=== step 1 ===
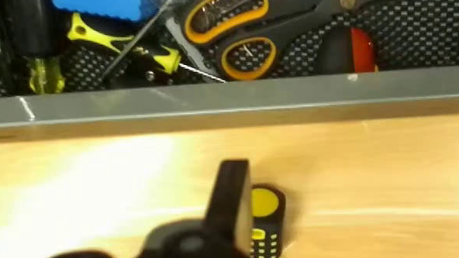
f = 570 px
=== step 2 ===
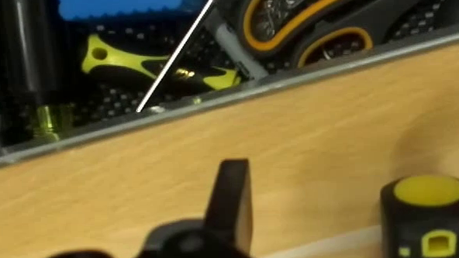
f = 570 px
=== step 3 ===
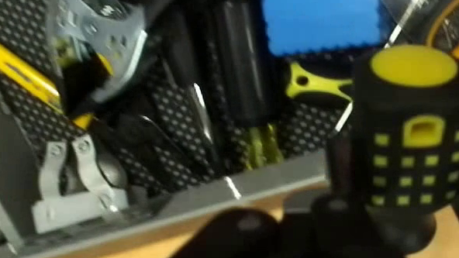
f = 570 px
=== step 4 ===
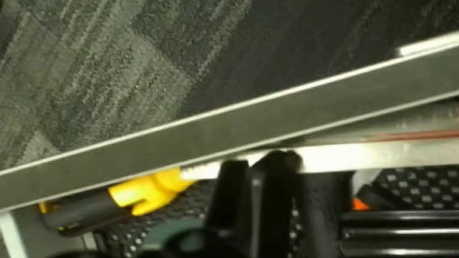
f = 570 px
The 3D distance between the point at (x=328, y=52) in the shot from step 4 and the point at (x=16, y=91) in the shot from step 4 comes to 0.69 metres.
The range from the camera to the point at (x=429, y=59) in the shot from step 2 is 0.19 metres.
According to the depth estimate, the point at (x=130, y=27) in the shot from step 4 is 1.16 metres from the camera.
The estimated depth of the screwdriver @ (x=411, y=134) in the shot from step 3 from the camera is 0.14 metres.
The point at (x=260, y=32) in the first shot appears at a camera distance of 0.41 metres.
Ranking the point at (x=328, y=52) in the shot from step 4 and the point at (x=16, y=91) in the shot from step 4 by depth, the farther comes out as the point at (x=16, y=91) in the shot from step 4.
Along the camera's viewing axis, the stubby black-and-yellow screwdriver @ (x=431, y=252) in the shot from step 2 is 0.15 metres out.
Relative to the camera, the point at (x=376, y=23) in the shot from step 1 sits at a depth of 0.39 metres.
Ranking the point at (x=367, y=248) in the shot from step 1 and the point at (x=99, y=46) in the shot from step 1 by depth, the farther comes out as the point at (x=99, y=46) in the shot from step 1.
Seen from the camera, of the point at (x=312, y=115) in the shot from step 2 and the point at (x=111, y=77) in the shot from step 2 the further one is the point at (x=111, y=77) in the shot from step 2.
